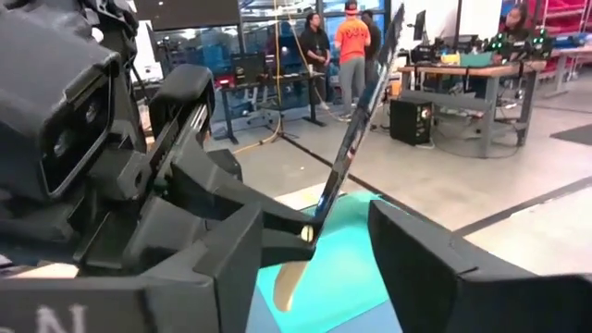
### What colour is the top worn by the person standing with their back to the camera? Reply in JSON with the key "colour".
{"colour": "orange"}

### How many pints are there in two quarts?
There are four pints in two quarts.

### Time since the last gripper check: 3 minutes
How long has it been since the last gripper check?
3 minutes

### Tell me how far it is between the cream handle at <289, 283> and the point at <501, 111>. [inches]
155 inches

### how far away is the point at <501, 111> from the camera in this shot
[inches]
130 inches

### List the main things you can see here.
Robotic hand, long utensil, gripper jaws, tables, people, computer equipment

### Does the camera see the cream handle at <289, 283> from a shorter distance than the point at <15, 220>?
No

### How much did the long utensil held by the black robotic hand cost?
The photo can't show what the utensil cost.

